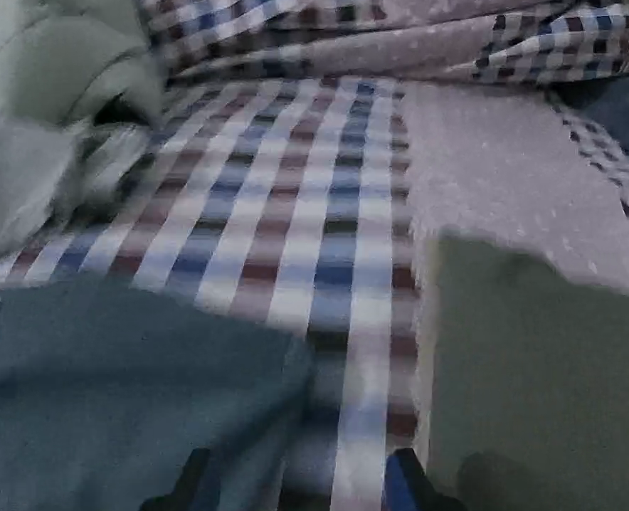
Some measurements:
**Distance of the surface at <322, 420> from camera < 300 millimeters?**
yes

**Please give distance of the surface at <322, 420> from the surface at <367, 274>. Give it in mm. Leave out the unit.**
106

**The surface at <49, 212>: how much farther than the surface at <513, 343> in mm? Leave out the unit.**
133

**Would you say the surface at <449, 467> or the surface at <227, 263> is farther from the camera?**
surface at <227, 263>

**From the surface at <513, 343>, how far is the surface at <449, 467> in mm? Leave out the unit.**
60

